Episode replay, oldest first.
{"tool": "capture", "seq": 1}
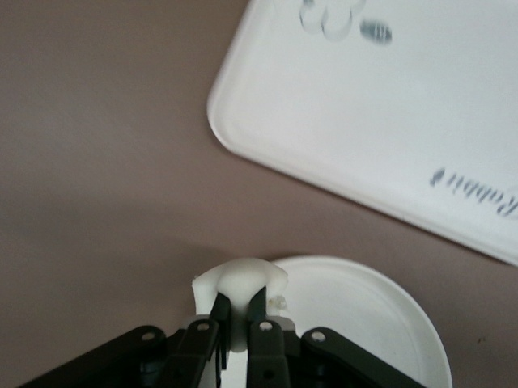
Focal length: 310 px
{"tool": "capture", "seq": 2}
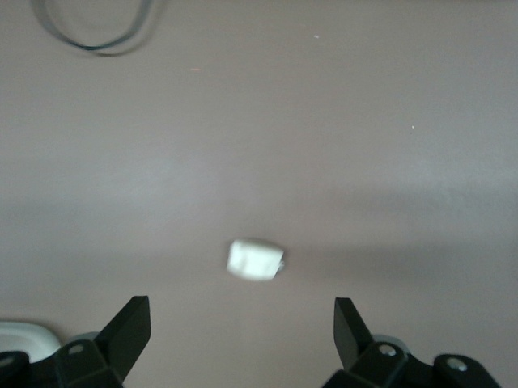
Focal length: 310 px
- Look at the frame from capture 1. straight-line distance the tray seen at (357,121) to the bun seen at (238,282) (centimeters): 16.8
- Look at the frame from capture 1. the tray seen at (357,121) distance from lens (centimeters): 24.9
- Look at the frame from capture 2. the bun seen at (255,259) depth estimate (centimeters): 37.6
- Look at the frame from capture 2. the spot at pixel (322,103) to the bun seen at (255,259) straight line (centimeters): 20.5
